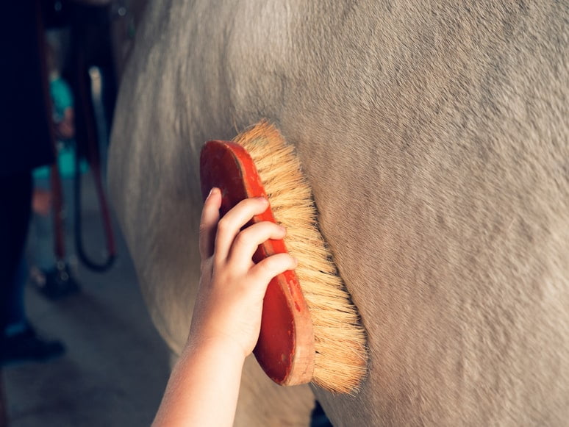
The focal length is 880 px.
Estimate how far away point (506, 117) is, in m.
0.485
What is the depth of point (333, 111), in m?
0.590
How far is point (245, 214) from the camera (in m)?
0.635
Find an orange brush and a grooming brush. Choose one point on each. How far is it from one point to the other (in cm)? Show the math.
Orange brush: at (284, 288), depth ≈ 61.2 cm
Grooming brush: at (306, 292), depth ≈ 62.7 cm
Difference in the image plane ≈ 1.6 cm
Depth difference = 62.7 - 61.2 = 1.5 cm
Straight-line distance = √(difference in the image plane² + depth difference²) = √(1.6² + 1.5²) = 2.2 cm
